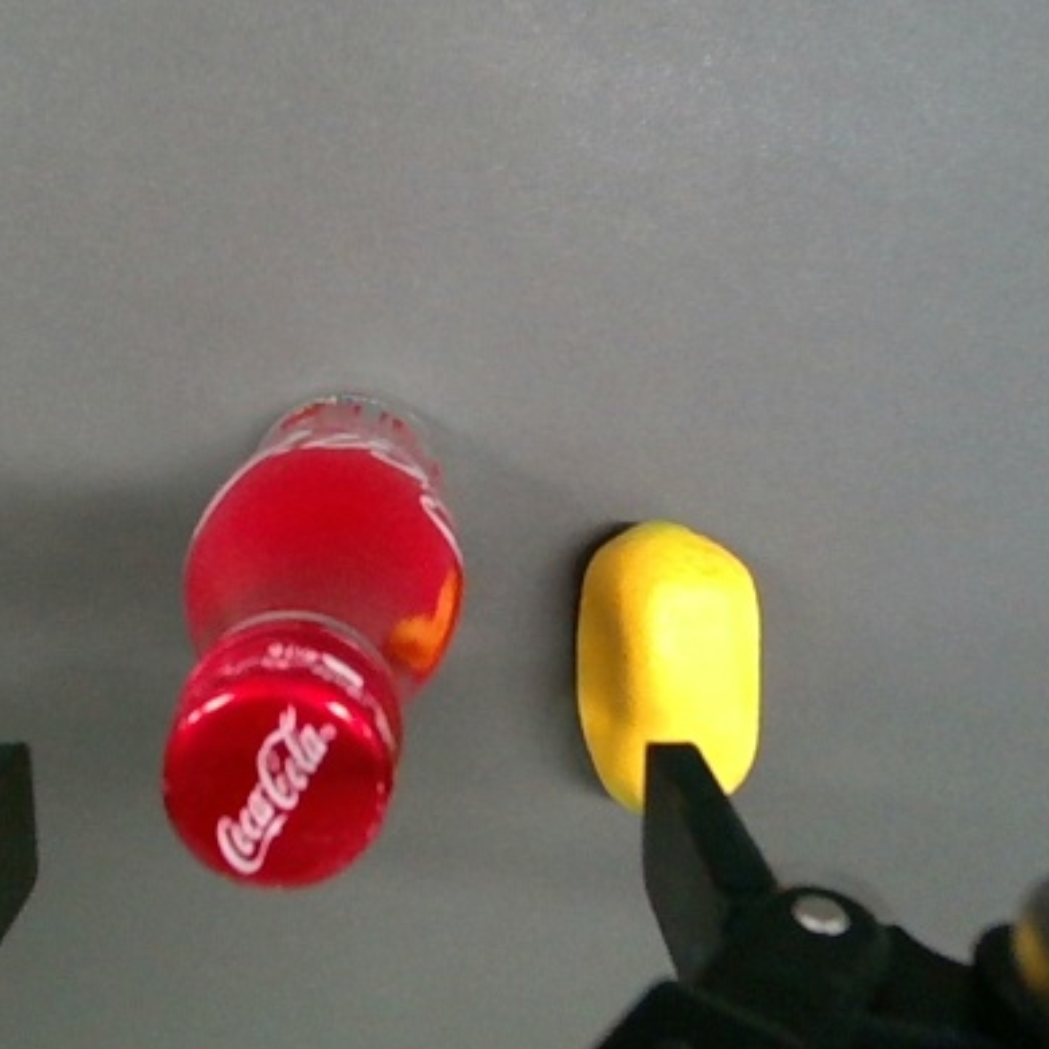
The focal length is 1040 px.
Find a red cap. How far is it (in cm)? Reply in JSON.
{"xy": [281, 757], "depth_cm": 11.6}
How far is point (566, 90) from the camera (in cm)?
28.8
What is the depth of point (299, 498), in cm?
17.6
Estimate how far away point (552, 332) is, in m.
0.296
